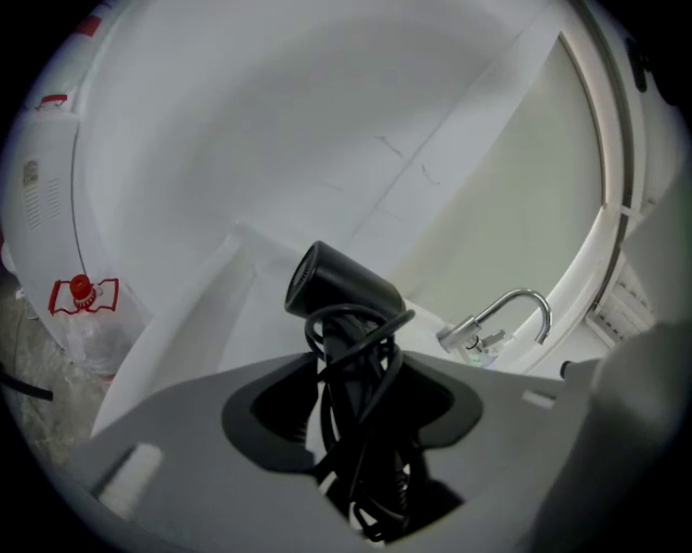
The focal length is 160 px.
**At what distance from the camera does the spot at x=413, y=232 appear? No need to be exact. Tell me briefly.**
The depth of the spot at x=413, y=232 is 10 inches.

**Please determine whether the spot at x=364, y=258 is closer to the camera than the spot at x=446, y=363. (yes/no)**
No

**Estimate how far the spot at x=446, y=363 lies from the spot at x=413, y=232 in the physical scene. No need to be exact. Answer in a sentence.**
The spot at x=413, y=232 and the spot at x=446, y=363 sit about 9 inches from each other.

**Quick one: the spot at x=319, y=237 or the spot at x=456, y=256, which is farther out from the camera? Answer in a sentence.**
Between the spot at x=456, y=256 and the spot at x=319, y=237, the more distant from the lens is the spot at x=456, y=256.

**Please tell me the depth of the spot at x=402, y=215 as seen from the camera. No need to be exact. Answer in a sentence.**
The spot at x=402, y=215 has a depth from the camera of 10 inches.

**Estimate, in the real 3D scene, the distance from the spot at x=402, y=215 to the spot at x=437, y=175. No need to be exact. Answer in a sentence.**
A straight line from the spot at x=402, y=215 to the spot at x=437, y=175 would be 3 inches long.

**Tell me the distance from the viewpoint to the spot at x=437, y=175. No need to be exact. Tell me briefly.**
The spot at x=437, y=175 is at a depth of 8 inches.

